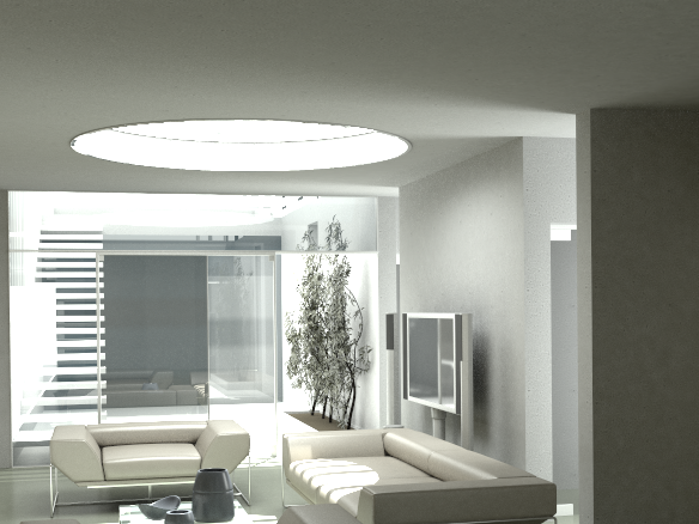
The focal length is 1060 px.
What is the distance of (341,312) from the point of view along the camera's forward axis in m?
11.7

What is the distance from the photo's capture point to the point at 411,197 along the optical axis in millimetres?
10067

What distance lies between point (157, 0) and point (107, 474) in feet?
15.2

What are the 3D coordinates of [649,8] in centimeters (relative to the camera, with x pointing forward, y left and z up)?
(428, -120, 101)

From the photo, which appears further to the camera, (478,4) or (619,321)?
(619,321)

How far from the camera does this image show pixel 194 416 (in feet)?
35.1

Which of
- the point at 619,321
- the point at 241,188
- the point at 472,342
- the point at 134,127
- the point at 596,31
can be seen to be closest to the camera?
the point at 596,31

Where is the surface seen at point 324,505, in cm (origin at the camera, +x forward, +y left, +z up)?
(501, 12, -116)

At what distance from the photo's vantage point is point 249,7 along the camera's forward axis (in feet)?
13.9

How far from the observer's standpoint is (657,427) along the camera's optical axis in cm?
642

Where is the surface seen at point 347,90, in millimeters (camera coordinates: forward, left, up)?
(5832, 9, 931)

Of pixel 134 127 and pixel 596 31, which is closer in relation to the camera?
pixel 596 31

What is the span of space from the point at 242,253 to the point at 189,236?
554mm

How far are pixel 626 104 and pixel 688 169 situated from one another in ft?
2.07

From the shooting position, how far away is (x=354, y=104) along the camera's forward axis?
20.5ft

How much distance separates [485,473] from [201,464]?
9.37 ft

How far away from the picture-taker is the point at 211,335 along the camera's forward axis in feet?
35.4

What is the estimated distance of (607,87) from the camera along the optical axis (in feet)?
19.1

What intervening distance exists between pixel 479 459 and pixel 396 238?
17.0 ft

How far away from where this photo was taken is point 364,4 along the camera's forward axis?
4201mm

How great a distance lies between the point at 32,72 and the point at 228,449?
3.65 meters

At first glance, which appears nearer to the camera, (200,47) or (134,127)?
(200,47)

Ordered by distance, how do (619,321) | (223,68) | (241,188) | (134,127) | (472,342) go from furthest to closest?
(241,188), (134,127), (472,342), (619,321), (223,68)
